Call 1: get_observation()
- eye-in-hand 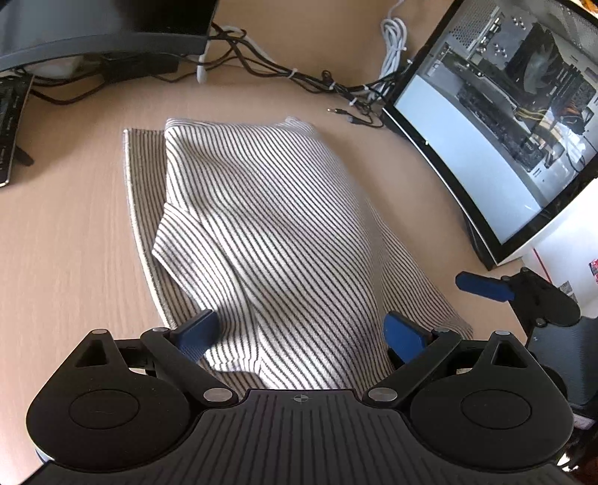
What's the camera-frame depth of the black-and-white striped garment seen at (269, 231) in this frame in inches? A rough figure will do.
7
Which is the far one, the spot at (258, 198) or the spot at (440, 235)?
spot at (440, 235)
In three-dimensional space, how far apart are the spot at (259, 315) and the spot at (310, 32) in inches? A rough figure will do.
17
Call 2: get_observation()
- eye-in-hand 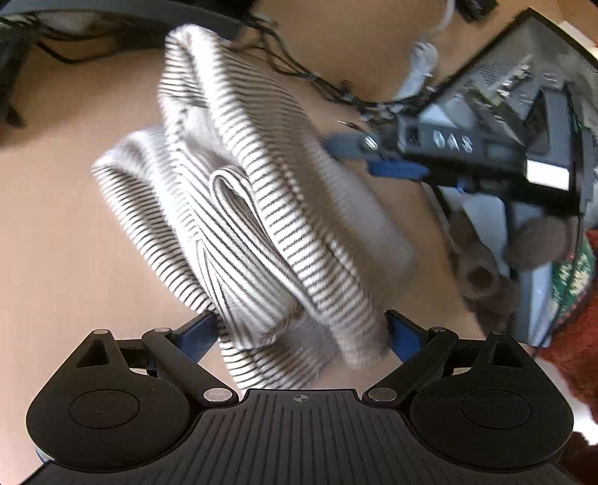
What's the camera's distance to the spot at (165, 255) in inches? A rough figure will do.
5
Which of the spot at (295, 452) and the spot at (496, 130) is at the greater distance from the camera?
spot at (496, 130)
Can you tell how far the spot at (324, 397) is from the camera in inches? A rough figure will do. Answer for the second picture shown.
2
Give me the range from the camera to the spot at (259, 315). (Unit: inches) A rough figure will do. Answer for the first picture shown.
5
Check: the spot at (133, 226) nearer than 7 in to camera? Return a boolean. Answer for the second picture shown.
true
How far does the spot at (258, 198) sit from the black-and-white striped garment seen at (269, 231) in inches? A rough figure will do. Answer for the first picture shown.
1
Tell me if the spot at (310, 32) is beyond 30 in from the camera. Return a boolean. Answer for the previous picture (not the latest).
false
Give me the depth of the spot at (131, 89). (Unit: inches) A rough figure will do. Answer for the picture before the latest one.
10
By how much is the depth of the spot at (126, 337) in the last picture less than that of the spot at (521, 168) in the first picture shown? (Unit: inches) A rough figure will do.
6
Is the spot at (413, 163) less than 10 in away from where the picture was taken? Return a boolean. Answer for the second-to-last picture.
false
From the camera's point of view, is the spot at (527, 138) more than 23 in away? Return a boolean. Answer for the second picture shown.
false
